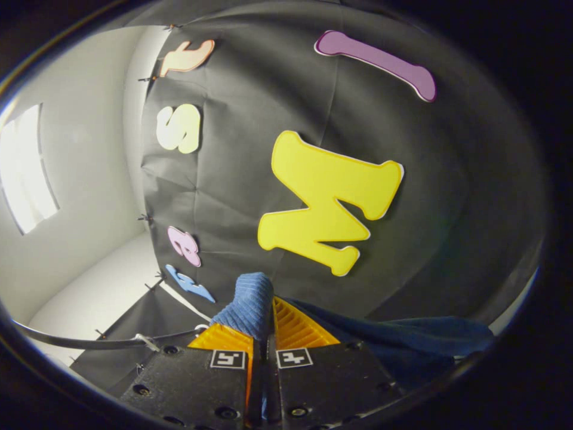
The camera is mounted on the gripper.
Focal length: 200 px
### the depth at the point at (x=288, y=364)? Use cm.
roughly 6cm

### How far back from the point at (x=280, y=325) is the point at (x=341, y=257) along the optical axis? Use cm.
roughly 37cm

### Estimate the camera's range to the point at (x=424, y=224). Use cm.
roughly 36cm

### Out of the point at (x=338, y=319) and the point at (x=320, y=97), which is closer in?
the point at (x=338, y=319)

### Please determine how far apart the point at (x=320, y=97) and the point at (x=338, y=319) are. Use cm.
roughly 44cm

